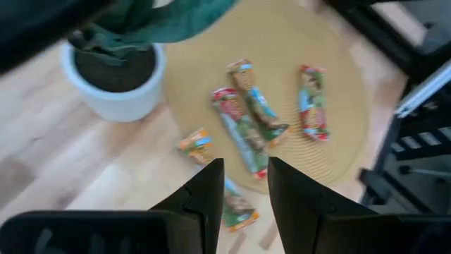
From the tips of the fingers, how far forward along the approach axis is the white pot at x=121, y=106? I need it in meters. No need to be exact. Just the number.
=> 0.14
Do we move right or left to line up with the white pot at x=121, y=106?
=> left
